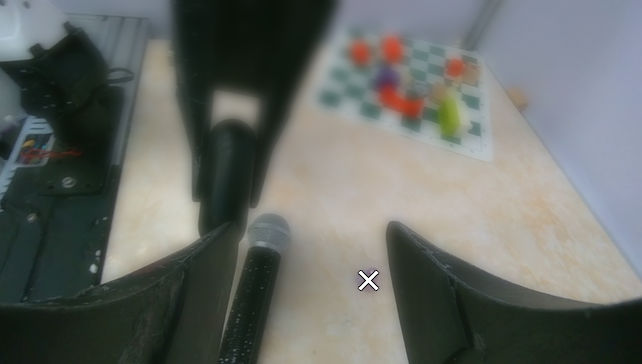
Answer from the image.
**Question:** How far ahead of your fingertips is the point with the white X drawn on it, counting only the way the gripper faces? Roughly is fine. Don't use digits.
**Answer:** Eight centimetres

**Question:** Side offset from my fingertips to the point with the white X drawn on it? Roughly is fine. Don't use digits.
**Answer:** Right by six centimetres

